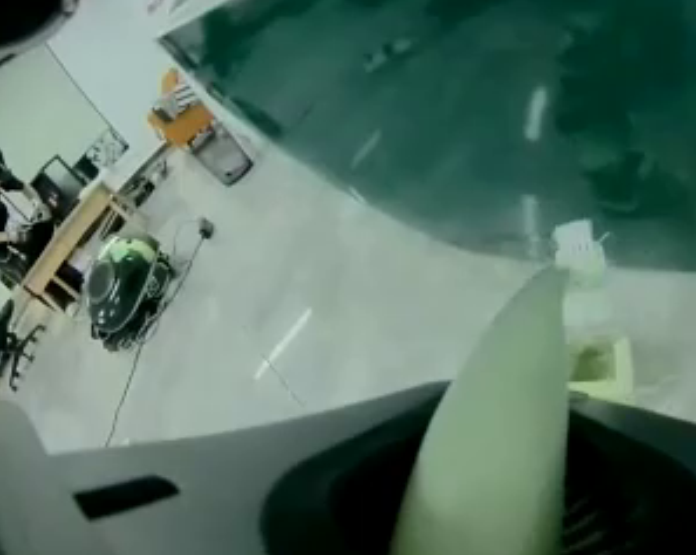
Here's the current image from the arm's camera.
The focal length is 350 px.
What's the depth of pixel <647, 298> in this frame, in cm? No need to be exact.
39

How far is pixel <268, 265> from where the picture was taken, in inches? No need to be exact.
46

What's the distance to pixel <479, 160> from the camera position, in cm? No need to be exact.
36

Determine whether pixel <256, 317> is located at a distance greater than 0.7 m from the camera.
yep

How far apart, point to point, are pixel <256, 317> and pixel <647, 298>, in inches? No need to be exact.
37

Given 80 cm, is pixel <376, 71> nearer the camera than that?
yep

